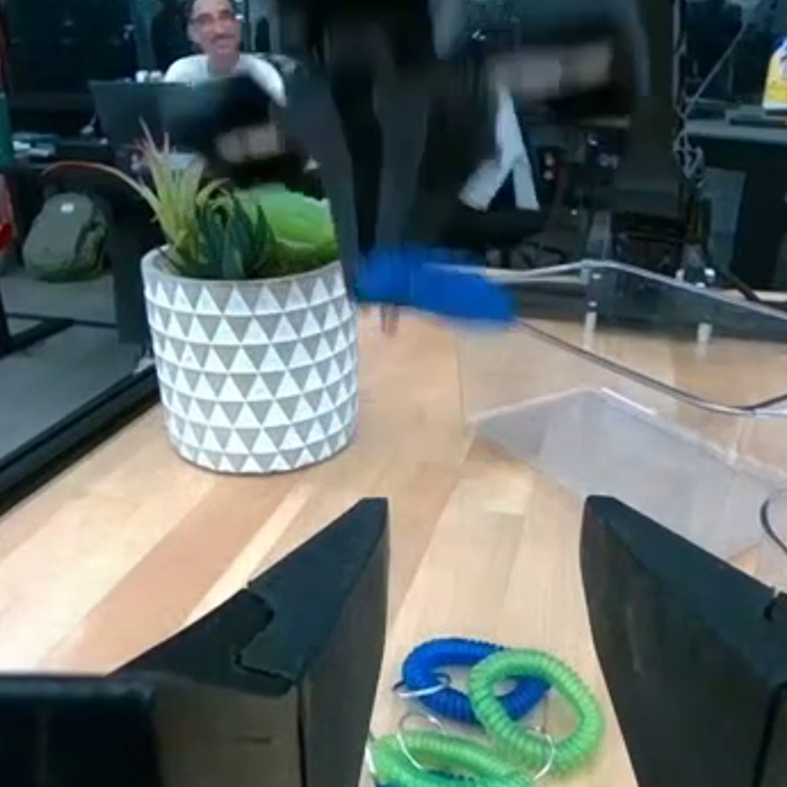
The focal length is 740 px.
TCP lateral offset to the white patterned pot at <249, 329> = 108 millimeters left.
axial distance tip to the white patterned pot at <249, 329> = 315 millimeters.
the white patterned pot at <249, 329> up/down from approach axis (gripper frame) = 48 millimeters down.
